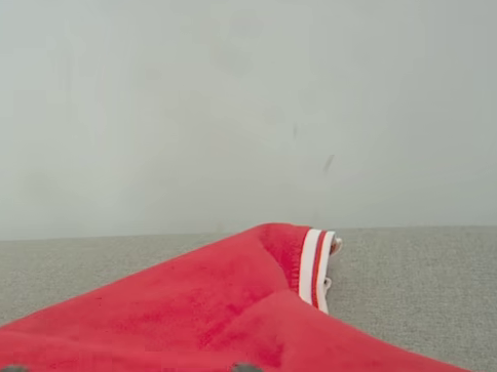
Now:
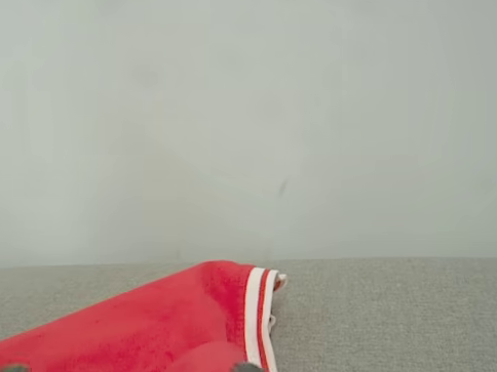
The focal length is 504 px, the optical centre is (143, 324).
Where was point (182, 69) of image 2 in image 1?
[230, 37]
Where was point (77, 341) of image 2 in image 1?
[137, 301]
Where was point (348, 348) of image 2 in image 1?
[405, 310]
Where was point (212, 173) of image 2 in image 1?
[257, 144]
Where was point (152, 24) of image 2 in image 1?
out of view
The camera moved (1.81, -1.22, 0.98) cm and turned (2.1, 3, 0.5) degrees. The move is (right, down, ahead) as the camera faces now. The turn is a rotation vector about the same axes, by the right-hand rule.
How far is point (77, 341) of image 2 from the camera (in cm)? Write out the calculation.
Match in image 1: (137, 301)
Lens distortion: small
With the camera's turn undone = (137, 301) rotated by (-2.1, -3, -0.5) degrees = (110, 320)
Disparity in x = 110 − 77 = 33 px
Pixels from centre = 110 − 143 = -33 px
Depth = (focal length × move right − pixels from centre × move ahead) ÷ disparity = (504 × 1.81 − (-33) × 0.98) ÷ 33 = (912.24 − (-32.34)) ÷ 33 = 944.58 ÷ 33 = 28.6 cm
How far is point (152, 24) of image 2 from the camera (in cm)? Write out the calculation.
Match in image 1: out of view, so can't triangulate
Depth ≈ 45.3 cm
